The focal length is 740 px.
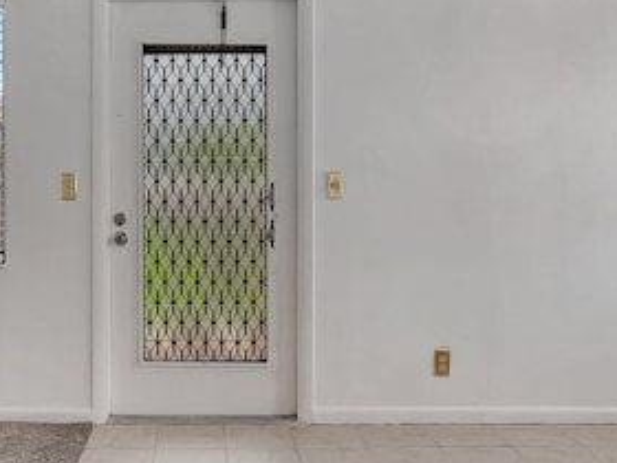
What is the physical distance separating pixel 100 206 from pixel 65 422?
1013 millimetres

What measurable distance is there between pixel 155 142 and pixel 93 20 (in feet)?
2.06

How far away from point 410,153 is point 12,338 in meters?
2.04

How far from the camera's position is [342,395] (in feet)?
11.5

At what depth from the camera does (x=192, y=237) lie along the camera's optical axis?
11.3ft

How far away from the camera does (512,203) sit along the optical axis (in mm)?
3563

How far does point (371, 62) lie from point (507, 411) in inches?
67.8

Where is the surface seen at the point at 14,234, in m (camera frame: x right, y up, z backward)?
(-1.37, -0.02, -3.27)

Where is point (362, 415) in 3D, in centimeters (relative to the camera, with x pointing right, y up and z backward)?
(23, -84, -352)

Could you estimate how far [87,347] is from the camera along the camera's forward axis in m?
3.36

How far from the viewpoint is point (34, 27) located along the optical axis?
3.21 metres

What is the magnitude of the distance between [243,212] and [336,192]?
0.44m

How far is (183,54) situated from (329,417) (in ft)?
5.96

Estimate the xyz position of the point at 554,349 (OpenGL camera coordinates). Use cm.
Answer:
(111, -53, -363)

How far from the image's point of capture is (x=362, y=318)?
11.5 ft

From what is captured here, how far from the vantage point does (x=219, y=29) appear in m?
3.37

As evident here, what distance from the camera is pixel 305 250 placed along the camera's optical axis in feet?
11.3

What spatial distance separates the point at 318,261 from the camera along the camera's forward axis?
3460 millimetres
